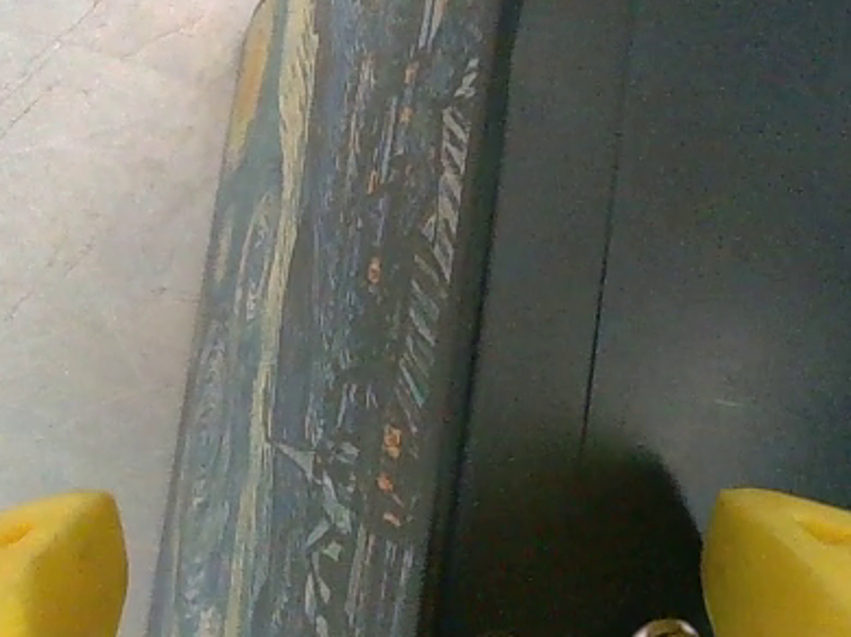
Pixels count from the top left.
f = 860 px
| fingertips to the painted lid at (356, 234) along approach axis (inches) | 1.6 |
